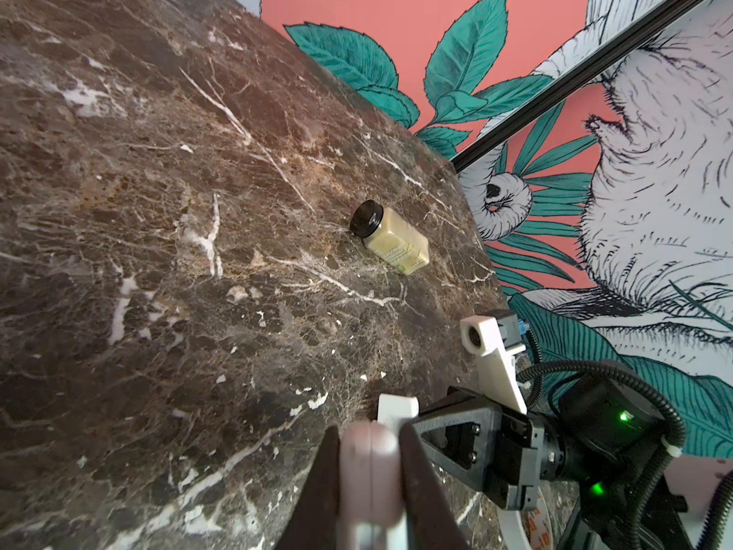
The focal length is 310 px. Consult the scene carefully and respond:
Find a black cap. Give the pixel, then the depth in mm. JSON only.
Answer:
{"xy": [367, 219], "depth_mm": 350}

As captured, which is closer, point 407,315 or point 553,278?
point 407,315

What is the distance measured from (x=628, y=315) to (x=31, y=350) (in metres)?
0.80

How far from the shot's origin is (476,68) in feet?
2.02

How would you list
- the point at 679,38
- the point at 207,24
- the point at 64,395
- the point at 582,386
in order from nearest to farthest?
the point at 64,395, the point at 582,386, the point at 207,24, the point at 679,38

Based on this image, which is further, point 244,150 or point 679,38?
point 679,38

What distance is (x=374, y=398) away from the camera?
0.30m

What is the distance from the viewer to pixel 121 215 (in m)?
0.20

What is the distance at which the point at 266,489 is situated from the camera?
7.96 inches

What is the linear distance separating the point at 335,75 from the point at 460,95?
0.31 m

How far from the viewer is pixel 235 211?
264mm

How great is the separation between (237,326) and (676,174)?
779 millimetres

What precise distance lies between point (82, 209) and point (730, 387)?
85.1 centimetres

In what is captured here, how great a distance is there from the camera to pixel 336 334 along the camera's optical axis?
0.29m

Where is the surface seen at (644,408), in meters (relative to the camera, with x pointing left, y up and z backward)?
(-0.221, -0.099, -0.245)

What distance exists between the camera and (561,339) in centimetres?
66.8

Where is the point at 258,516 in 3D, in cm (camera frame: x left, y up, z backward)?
(6.6, -13.8, -19.4)

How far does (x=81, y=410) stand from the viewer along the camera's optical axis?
0.512 feet
